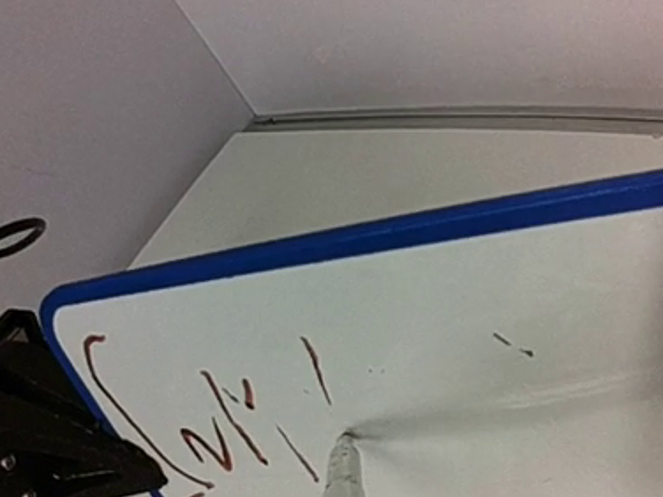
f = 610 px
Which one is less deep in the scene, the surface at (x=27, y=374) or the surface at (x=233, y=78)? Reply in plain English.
When the surface at (x=27, y=374) and the surface at (x=233, y=78) are compared by distance to the camera, the closer is the surface at (x=27, y=374).

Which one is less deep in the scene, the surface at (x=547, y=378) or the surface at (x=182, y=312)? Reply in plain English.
When the surface at (x=547, y=378) and the surface at (x=182, y=312) are compared by distance to the camera, the closer is the surface at (x=547, y=378).

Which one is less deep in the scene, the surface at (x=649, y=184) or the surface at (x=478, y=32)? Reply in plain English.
When the surface at (x=649, y=184) and the surface at (x=478, y=32) are compared by distance to the camera, the closer is the surface at (x=649, y=184).

